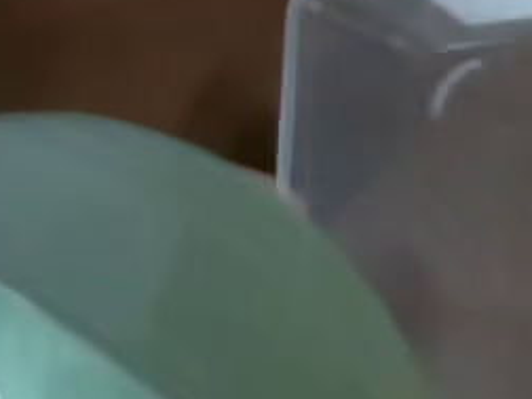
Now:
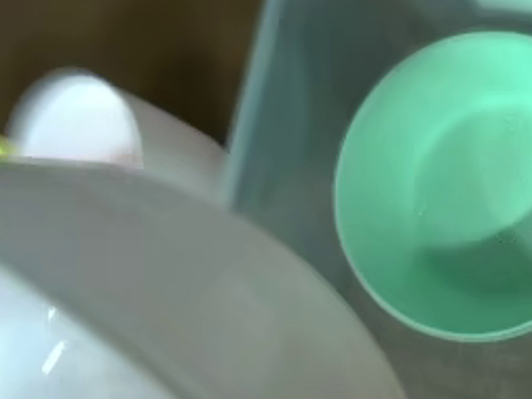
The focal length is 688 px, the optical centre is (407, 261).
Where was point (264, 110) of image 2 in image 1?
[300, 151]
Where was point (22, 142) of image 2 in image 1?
hidden
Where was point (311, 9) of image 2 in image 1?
[320, 62]
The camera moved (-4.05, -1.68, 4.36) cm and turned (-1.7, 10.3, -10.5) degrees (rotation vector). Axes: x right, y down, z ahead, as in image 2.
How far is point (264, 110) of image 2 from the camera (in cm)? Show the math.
Same point in image 1: (300, 151)
Lens distortion: small
Corrected for the turn = (300, 151) rotated by (1.7, -10.3, 10.5) degrees = (193, 95)
Shift in x = 193 - 264 = -71 px
Pixels from centre = 193 - 407 = -214 px
Depth = (focal length * move right - pixels from centre * move ahead) / shift = (688 * (-4.05) - (-214) * 4.36) / (-71) = (-2786.4 - (-933.04)) / (-71) = -1853.36 / (-71) = 26.1 cm
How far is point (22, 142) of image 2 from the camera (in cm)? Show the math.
Same point in image 1: hidden, so can't triangulate
Depth ~ 33.5 cm
